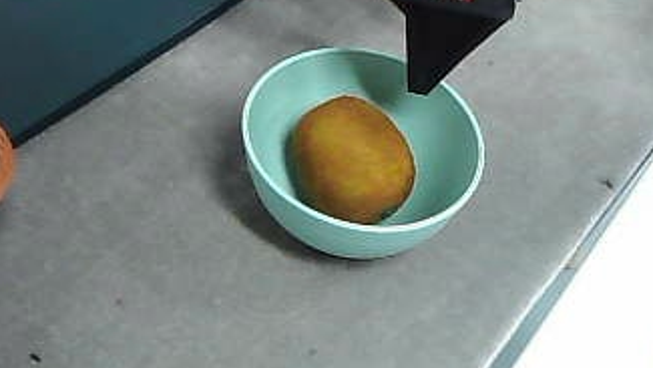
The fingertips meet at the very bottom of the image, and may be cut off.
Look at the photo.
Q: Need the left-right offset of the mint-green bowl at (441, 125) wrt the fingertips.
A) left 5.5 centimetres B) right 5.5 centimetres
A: B
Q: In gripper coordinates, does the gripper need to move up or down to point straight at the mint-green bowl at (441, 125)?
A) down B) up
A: A
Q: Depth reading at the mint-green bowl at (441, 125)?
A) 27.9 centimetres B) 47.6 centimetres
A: B
